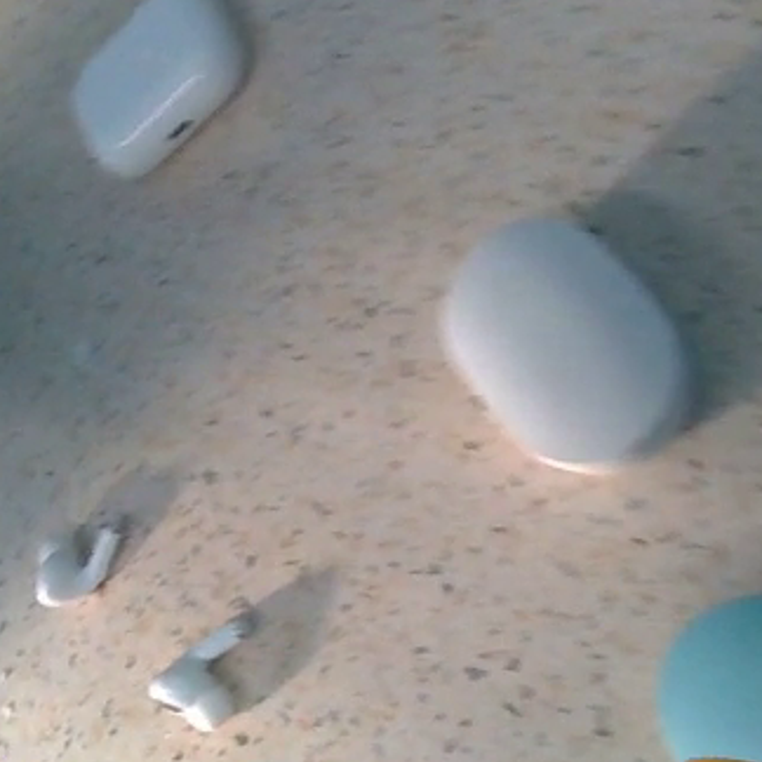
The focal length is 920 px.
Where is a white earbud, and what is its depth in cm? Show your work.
Location: (74, 570)
Endpoints: (36, 582), (119, 549)
Size in the image = sqrt((119 - 36)^2 + (582 - 549)^2) = 89 px
Real size ≈ 2.7 cm
Depth = focal length * real size / size in the image = 920 * 2.7 / 89 = 27.9 cm
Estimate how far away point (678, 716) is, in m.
0.171
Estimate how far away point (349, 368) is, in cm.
24.9
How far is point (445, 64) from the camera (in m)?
0.247
